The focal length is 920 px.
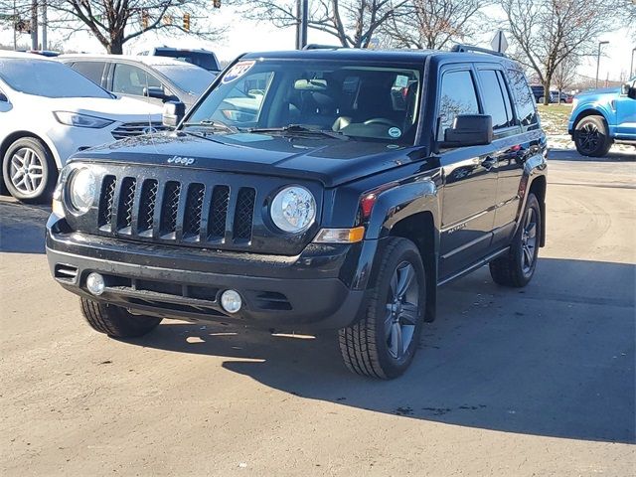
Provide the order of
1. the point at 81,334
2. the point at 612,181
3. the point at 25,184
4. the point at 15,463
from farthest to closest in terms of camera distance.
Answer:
the point at 612,181
the point at 25,184
the point at 81,334
the point at 15,463

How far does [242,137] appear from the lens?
18.4ft

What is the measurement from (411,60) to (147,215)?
7.33ft

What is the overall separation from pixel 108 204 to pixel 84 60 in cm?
1044

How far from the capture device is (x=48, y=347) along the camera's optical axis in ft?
18.7

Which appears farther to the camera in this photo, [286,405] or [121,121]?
[121,121]

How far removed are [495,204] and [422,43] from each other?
98.2 feet

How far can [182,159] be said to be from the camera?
4.90m

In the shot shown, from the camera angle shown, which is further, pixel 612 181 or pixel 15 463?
pixel 612 181

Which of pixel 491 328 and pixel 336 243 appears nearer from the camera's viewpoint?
pixel 336 243

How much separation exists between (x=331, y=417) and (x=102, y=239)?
5.07ft

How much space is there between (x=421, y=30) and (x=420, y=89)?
2992cm

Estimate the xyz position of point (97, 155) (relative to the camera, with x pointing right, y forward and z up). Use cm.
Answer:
(-123, 514, 46)

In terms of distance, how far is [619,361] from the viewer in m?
5.88

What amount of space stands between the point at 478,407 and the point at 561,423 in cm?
44

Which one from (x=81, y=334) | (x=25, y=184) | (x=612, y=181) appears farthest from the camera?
(x=612, y=181)

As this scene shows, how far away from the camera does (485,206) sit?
670 centimetres

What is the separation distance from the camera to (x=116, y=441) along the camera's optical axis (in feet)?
14.1

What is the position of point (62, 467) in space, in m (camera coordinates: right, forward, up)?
(-1.11, 4.02, -1.00)

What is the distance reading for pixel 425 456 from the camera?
429cm

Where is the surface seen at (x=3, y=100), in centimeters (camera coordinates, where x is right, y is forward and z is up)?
(-373, 1095, 163)

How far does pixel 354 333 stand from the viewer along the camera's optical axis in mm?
5012

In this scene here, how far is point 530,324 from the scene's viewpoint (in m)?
6.73
